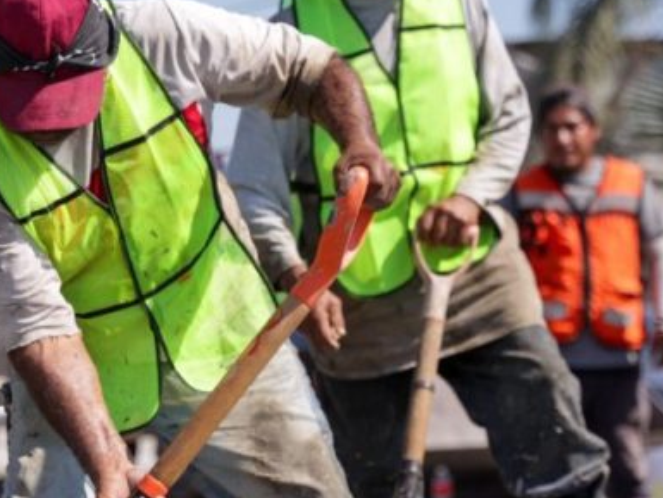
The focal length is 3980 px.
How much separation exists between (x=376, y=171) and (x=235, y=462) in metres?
0.74

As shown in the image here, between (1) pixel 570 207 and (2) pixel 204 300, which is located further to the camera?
(1) pixel 570 207

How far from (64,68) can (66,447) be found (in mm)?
1296

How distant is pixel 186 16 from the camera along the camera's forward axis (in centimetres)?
907

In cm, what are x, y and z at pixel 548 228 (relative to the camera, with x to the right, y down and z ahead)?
(86, -8, 1582)

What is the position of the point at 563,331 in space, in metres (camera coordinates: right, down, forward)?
(0.91, 0.33, 15.66)

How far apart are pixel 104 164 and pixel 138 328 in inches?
18.0

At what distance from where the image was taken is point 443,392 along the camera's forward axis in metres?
23.2

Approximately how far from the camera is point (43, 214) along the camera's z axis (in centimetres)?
871

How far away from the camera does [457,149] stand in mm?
11474

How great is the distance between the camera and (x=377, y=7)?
37.5 ft

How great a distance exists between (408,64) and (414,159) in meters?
0.27

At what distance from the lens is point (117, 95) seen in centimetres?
877

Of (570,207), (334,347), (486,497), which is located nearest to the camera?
(334,347)

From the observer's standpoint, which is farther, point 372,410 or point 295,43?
point 372,410

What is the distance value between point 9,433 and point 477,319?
2.28 metres

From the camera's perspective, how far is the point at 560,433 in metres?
11.3

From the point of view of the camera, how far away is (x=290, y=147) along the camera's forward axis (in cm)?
1146

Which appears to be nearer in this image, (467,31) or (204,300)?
(204,300)

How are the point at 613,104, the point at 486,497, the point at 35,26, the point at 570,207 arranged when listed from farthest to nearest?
the point at 613,104
the point at 486,497
the point at 570,207
the point at 35,26

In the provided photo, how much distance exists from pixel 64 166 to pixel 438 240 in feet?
8.74

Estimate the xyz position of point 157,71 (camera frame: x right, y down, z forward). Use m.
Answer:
(-0.39, -0.40, 8.93)

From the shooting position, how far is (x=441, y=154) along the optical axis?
11419 millimetres
